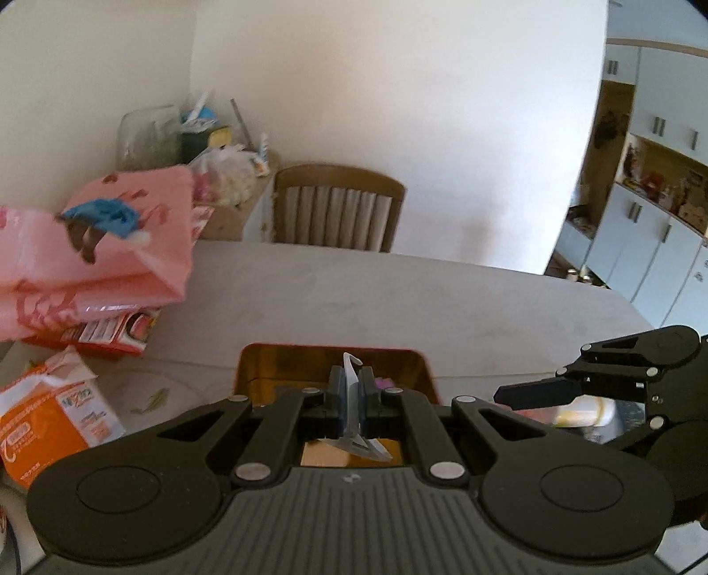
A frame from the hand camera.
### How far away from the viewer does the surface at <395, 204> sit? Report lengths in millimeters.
1115 mm.

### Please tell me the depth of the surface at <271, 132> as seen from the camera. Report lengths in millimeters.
1039 mm.

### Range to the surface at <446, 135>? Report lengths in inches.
42.8 in.

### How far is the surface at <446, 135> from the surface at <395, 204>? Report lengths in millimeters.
340 mm.

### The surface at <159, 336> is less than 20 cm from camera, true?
No.

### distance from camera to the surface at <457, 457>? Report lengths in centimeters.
6.4 cm.

